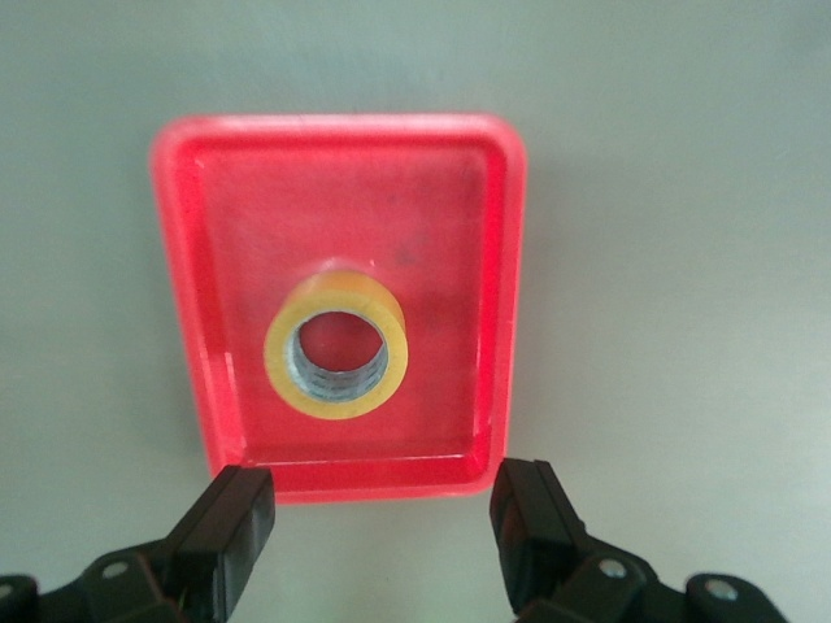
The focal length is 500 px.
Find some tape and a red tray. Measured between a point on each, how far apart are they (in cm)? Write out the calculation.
Tape: pixel (321, 392), depth ~ 41.2 cm
Red tray: pixel (408, 200), depth ~ 39.4 cm
Difference in the image plane ~ 16.9 cm
Depth difference = 41.2 - 39.4 = 1.8 cm
Distance = sqrt(difference in the image plane**2 + depth difference**2) = sqrt(16.9**2 + 1.8**2) = 17.0 cm
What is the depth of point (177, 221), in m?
0.363
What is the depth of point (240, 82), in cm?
35.6
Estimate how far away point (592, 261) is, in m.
0.422
